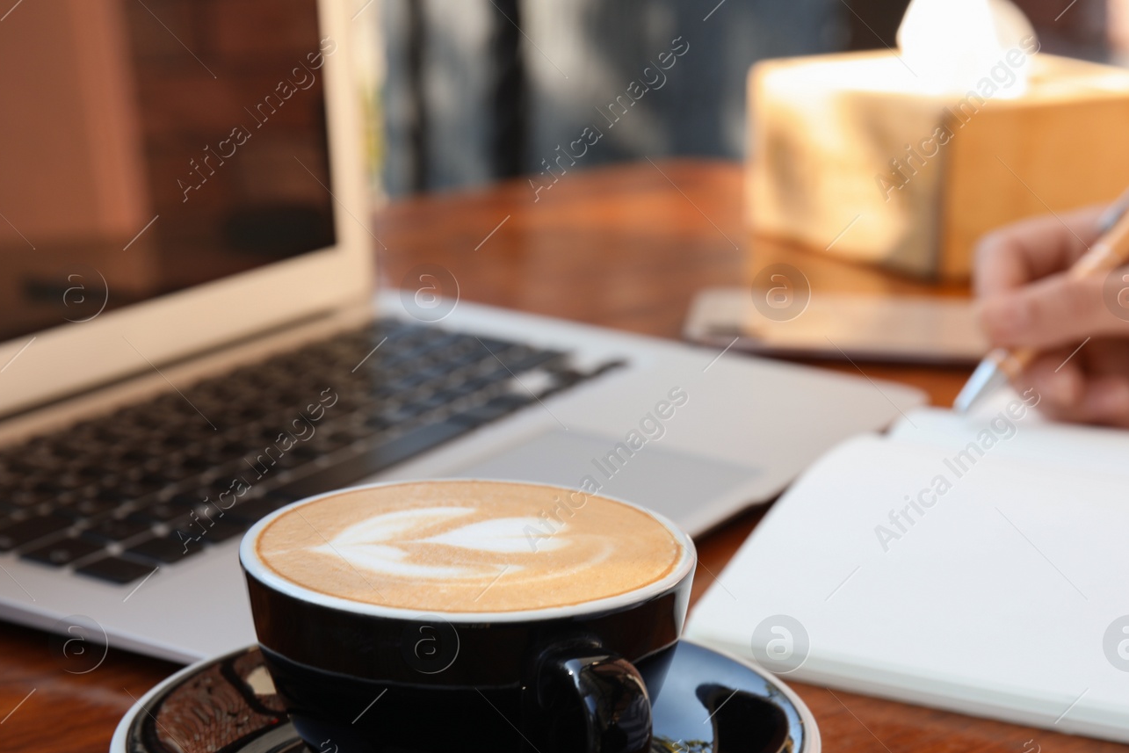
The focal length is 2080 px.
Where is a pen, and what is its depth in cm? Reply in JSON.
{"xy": [1118, 241], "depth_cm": 74.9}
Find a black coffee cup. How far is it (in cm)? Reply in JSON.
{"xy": [472, 691], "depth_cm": 42.0}
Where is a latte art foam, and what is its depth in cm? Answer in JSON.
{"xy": [469, 548], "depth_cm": 44.5}
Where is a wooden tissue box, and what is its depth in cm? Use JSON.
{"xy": [937, 154], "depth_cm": 98.5}
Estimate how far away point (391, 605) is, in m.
0.417
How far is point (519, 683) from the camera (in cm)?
42.0
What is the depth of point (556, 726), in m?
0.422
